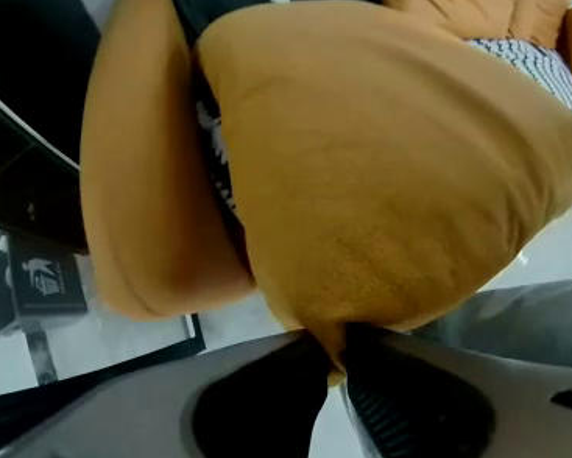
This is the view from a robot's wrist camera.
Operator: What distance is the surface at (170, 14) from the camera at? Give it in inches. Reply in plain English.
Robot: From the lens, the surface at (170, 14) is about 10.0 inches away.
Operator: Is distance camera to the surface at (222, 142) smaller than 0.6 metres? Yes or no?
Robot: yes
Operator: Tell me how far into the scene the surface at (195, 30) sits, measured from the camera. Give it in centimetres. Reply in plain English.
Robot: The z-distance from the camera to the surface at (195, 30) is 40.6 centimetres.
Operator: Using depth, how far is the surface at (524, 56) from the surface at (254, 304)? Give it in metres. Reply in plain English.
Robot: From the surface at (524, 56) to the surface at (254, 304) it is 1.142 metres.
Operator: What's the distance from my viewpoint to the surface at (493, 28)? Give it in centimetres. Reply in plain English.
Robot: The surface at (493, 28) has a depth from the camera of 38.5 centimetres.
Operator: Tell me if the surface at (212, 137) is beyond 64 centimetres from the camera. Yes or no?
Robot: no
